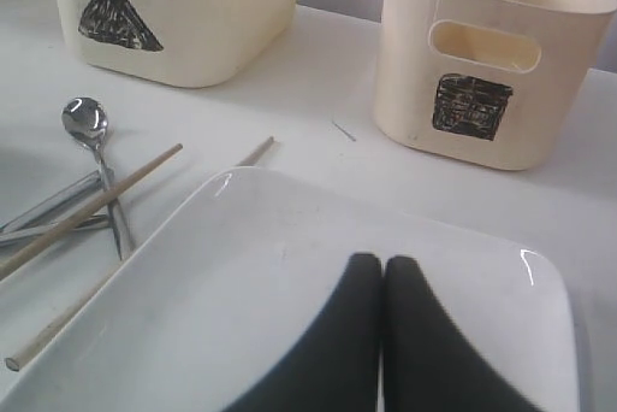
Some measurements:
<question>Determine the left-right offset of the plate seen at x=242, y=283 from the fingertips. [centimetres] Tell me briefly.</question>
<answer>Best guess: 7.8 centimeters to the left.</answer>
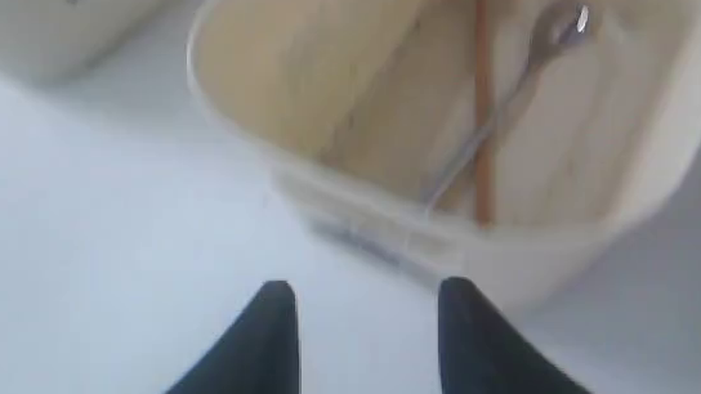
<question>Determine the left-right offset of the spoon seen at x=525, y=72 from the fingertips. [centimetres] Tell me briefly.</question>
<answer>Best guess: 10.6 centimeters to the right.</answer>
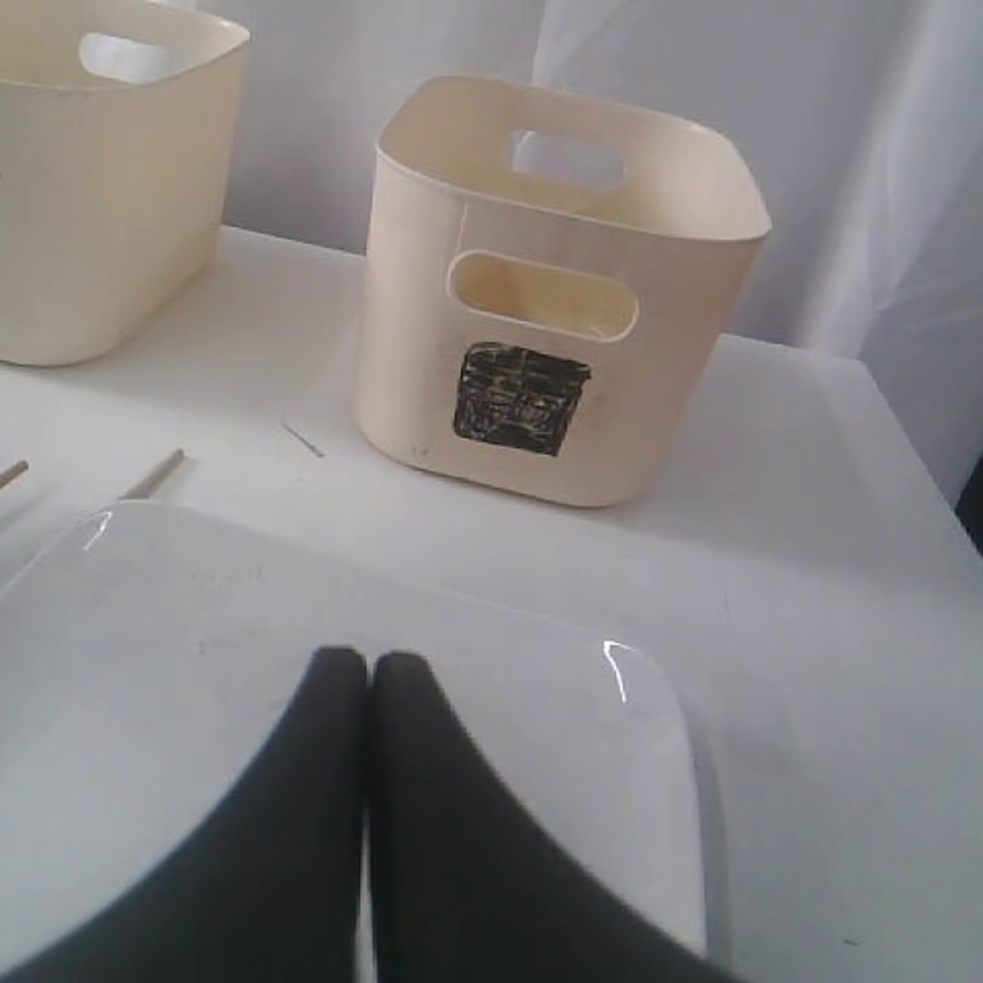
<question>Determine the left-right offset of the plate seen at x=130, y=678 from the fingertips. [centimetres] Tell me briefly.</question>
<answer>Best guess: 7.9 centimeters to the left.</answer>
